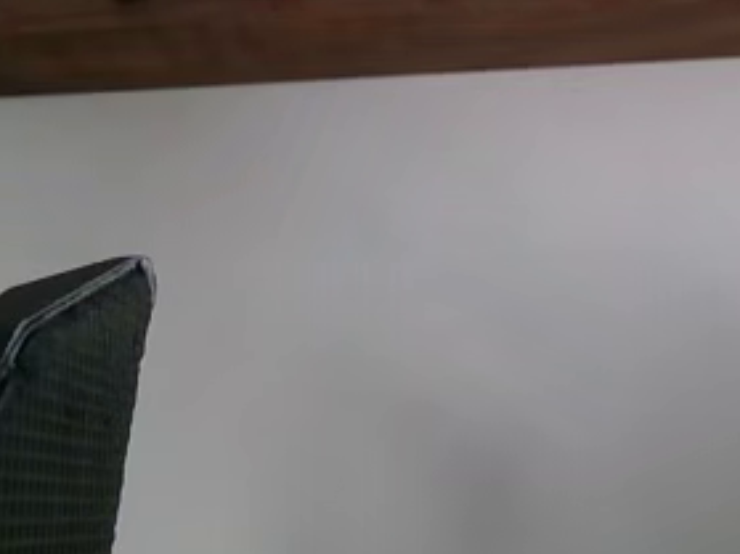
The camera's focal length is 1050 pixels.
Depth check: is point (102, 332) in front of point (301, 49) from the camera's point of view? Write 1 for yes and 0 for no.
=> 1
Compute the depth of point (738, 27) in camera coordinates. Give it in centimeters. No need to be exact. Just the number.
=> 26
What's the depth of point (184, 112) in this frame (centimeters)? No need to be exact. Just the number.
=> 26
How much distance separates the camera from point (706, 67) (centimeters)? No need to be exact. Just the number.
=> 26
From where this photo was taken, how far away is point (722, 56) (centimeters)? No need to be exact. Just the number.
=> 26
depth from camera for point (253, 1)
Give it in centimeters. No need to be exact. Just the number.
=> 25
